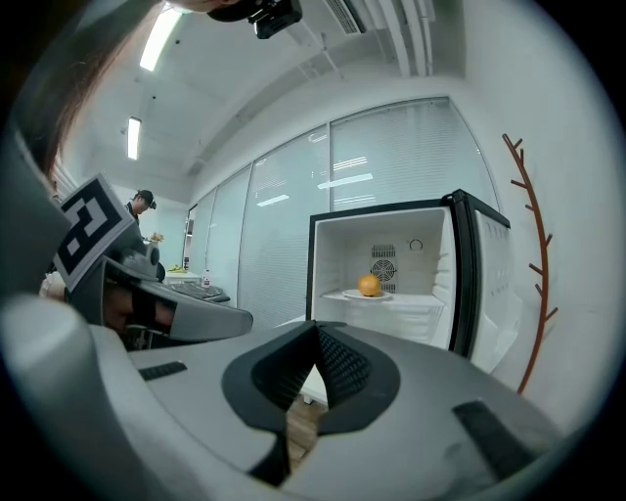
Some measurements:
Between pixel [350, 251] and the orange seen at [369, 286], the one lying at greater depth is pixel [350, 251].
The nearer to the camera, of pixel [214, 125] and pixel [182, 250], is pixel [214, 125].
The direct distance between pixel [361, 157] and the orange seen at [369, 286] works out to 37.4 inches.
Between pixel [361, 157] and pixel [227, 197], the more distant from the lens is pixel [227, 197].
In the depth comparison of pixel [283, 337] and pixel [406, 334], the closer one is pixel [283, 337].
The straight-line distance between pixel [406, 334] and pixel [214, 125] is 145.3 inches.
